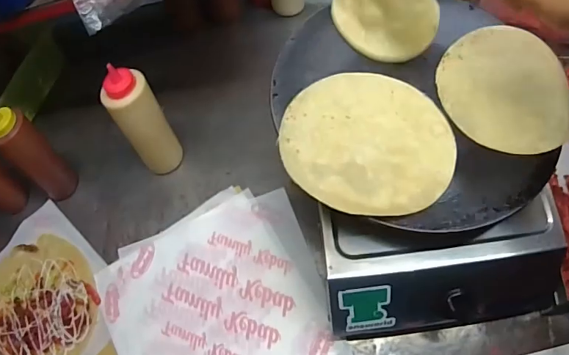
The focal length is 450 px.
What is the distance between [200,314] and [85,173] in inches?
11.80

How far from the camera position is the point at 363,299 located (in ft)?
1.512

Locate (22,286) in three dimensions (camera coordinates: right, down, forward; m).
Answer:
(-0.392, 0.157, 0.577)

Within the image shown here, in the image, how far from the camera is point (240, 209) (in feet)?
1.996

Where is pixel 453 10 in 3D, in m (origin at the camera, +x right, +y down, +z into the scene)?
(0.216, -0.220, 0.533)

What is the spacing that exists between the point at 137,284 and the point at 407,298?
1.141 feet

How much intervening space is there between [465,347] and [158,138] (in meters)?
0.473

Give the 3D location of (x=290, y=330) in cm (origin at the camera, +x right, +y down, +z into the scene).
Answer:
(0.6, 18.7, 53.3)

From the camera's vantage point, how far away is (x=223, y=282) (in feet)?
1.860

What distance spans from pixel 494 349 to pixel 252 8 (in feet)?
2.212

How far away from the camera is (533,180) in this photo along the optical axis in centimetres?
41.9

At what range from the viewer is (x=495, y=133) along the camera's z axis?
45.4 cm

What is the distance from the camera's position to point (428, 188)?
435mm

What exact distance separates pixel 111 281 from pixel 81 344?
10.0 centimetres

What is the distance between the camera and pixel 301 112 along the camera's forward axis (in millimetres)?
482

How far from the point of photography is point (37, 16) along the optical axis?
18.59 inches

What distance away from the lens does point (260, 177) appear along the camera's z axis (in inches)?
24.75
